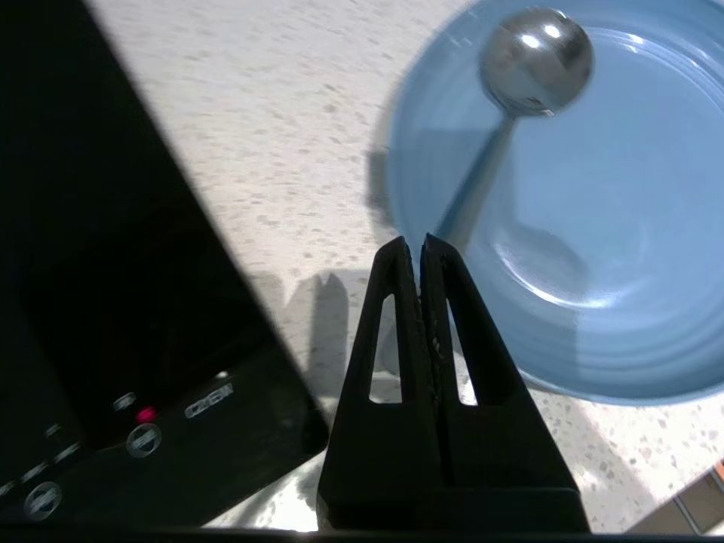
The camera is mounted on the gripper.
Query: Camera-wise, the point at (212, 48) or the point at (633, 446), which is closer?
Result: The point at (633, 446).
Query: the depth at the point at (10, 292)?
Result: 21.8cm.
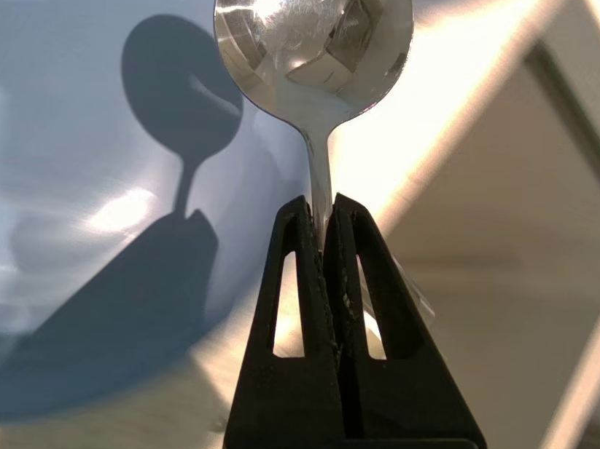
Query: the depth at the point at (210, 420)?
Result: 17.4cm.
